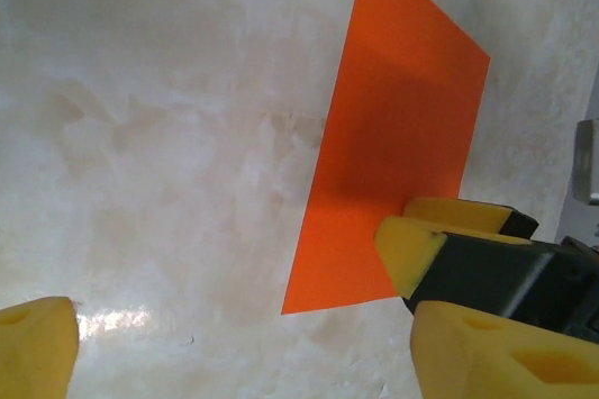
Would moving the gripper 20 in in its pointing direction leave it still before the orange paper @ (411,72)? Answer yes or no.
No.

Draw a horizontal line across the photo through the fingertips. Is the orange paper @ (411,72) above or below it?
Above.

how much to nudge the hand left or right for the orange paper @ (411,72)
Right: 104 mm.

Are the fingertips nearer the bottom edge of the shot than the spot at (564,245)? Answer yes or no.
Yes.

